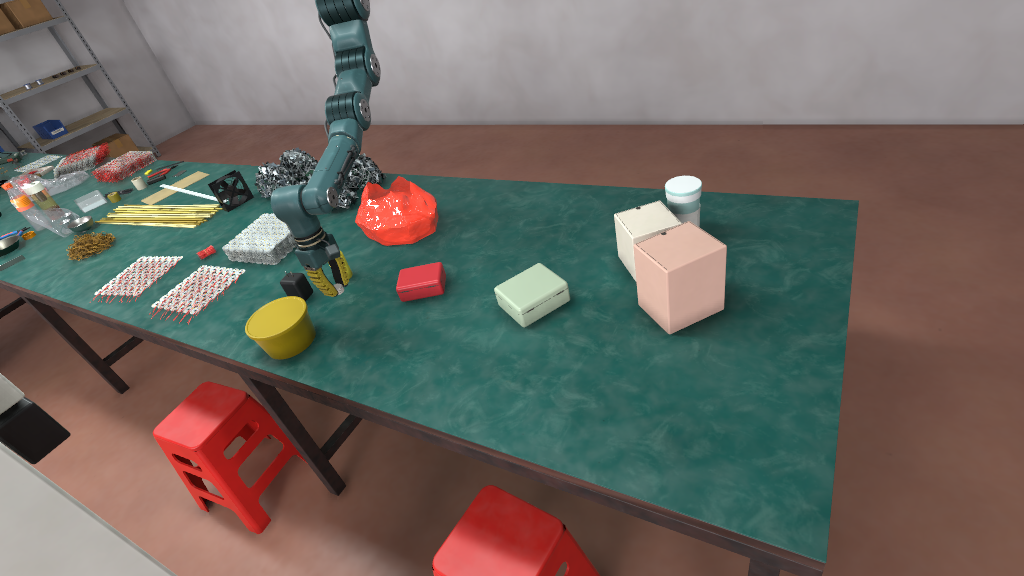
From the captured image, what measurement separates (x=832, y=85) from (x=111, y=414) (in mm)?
4123

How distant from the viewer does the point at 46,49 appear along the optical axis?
5.028m

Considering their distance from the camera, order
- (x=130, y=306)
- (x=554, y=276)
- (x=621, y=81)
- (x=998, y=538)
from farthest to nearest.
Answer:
(x=621, y=81)
(x=130, y=306)
(x=998, y=538)
(x=554, y=276)

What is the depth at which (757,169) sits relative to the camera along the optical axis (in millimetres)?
2967

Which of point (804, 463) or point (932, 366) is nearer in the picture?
point (804, 463)

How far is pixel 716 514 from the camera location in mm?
820

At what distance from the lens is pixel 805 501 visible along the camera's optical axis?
808 mm

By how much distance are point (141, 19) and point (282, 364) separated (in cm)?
610.8

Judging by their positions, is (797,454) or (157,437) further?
(157,437)

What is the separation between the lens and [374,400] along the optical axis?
1.160 m

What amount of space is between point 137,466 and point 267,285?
122.7 cm

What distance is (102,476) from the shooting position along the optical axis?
219.8cm

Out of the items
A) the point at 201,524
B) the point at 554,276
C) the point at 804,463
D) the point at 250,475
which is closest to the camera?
the point at 804,463

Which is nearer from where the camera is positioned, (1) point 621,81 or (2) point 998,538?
(2) point 998,538

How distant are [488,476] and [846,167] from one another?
243.4 centimetres

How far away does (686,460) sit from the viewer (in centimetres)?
89.9

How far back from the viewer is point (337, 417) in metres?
2.178

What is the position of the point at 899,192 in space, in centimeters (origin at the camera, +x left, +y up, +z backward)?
(-184.3, 45.4, -254.6)

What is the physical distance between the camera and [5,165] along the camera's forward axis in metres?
3.528

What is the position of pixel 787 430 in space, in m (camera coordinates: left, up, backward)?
(-0.465, -0.240, -0.903)

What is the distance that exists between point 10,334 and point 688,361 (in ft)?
13.457

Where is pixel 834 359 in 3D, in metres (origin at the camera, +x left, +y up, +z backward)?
(-0.599, -0.133, -0.994)

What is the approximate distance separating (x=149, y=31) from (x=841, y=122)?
646.9 centimetres
